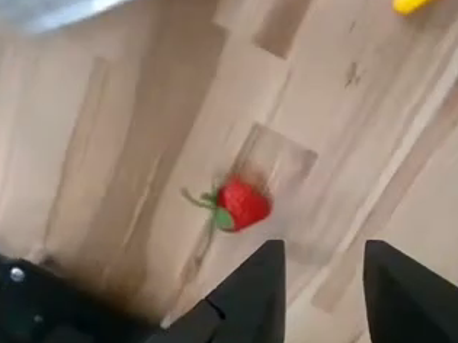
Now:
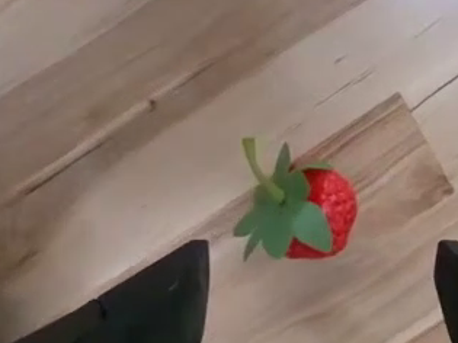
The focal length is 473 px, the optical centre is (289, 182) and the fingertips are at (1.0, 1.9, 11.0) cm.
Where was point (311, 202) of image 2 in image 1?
[222, 207]
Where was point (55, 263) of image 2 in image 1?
[156, 269]
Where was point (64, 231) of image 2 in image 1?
[151, 254]
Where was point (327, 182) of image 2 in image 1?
[228, 192]
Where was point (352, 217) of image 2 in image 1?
[253, 200]
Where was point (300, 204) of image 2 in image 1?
[217, 208]
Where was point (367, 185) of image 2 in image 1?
[269, 173]
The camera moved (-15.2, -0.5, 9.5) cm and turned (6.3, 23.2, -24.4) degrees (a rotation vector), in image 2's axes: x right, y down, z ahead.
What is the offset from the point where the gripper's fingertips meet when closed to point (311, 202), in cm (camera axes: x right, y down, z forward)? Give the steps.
In image 1: (222, 207)
Lens distortion: small
Without the rotation = (222, 207) rotated by (-6.3, -23.2, 24.4) degrees = (-11, 186)
Shift in x = -11 − 311 = -322 px
Pixels from centre = -11 − 289 = -300 px
Depth = (focal length × move right − pixels from centre × move ahead) ÷ shift = (473 × (-15.2) − (-300) × 9.5) ÷ (-322) = (-7189.6 − (-2850)) ÷ (-322) = -4339.6 ÷ (-322) = 13.5 cm
Right of the camera = (x − centre x) × depth ÷ focal length = (311 − 289) × 13.5 ÷ 473 = 0.6 cm
Down from the camera = (y − centre y) × depth ÷ focal length = (202 − 182) × 13.5 ÷ 473 = 0.6 cm
Offset = (right, down, depth) − fingertips = (0.6, 0.6, 13.5) − (1.0, 1.9, 11.0) = (-0.4, -1.3, 2.5) cm
Is that point where the fingertips would close? no
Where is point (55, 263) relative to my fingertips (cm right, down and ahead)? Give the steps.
In image 1: (156, 269)
Lens distortion: small
Without the rotation = (156, 269) rotated by (-6.3, -23.2, 24.4) degrees = (-141, 223)
Shift in x = -141 − 55 = -196 px
Pixels from centre = -141 − 289 = -430 px
Depth = (focal length × move right − pixels from centre × move ahead) ÷ shift = (473 × (-15.2) − (-430) × 9.5) ÷ (-196) = (-7189.6 − (-4085)) ÷ (-196) = -3104.6 ÷ (-196) = 15.8 cm
Right of the camera = (x − centre x) × depth ÷ focal length = (55 − 289) × 15.8 ÷ 473 = -7.8 cm
Down from the camera = (y − centre y) × depth ÷ focal length = (263 − 182) × 15.8 ÷ 473 = 2.7 cm
Offset = (right, down, depth) − fingertips = (-7.8, 2.7, 15.8) − (1.0, 1.9, 11.0) = (-8.8, 0.8, 4.8) cm
Is that point where the fingertips would close? no
